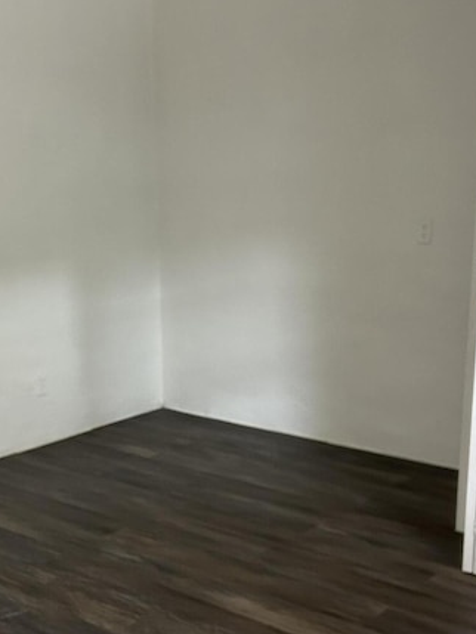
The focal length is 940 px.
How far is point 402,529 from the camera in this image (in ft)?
12.9

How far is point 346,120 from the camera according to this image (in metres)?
4.88

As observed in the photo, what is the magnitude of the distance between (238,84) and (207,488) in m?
2.23

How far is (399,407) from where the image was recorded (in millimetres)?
4865

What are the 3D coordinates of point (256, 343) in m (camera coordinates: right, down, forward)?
(0.10, 0.16, 5.40)

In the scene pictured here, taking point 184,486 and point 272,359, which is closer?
point 184,486

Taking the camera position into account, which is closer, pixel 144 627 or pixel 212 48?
pixel 144 627

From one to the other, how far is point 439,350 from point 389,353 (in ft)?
0.93

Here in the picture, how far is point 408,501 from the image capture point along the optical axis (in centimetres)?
426

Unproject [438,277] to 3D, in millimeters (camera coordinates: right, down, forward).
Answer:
(969, -186, 4651)

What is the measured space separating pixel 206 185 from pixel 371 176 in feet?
3.57

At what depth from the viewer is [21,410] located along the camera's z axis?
16.5 ft

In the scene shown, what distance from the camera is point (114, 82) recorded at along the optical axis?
5.41 m

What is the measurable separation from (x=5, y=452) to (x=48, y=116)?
5.94 ft

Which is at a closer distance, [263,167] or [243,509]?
[243,509]

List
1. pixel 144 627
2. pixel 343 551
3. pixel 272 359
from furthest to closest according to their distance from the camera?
pixel 272 359, pixel 343 551, pixel 144 627

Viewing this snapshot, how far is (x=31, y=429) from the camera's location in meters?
5.11

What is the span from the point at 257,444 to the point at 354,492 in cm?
91

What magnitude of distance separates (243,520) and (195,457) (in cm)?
94

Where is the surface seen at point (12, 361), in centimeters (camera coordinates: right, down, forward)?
(-121, 24, 497)

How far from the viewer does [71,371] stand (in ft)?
17.4

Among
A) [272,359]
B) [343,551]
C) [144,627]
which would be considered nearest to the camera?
[144,627]

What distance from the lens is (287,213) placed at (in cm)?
517
